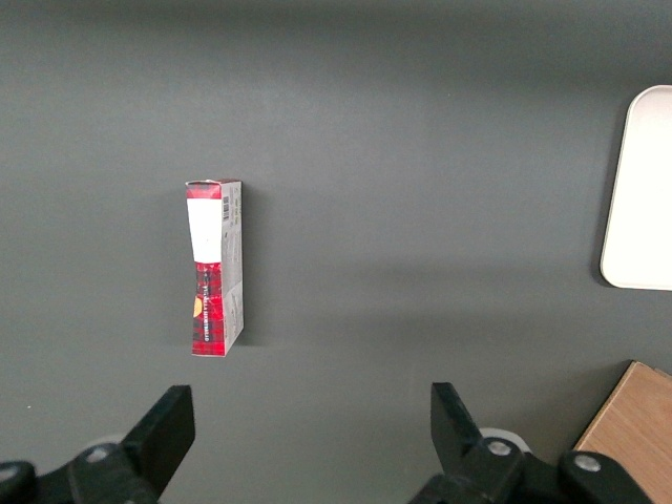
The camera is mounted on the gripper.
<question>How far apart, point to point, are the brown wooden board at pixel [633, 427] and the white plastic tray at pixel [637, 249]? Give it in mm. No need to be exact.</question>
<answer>234 mm</answer>
